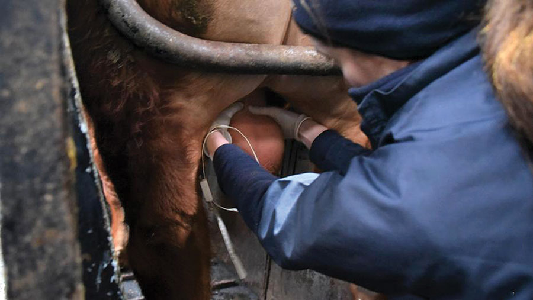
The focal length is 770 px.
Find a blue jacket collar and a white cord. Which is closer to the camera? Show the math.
Blue jacket collar: pixel (407, 84), depth ≈ 136.4 cm
White cord: pixel (203, 161), depth ≈ 183.5 cm
Depths: 136.4 < 183.5
Closer: blue jacket collar
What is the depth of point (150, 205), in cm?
179.9
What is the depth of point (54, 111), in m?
1.053
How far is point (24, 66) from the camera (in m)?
1.044
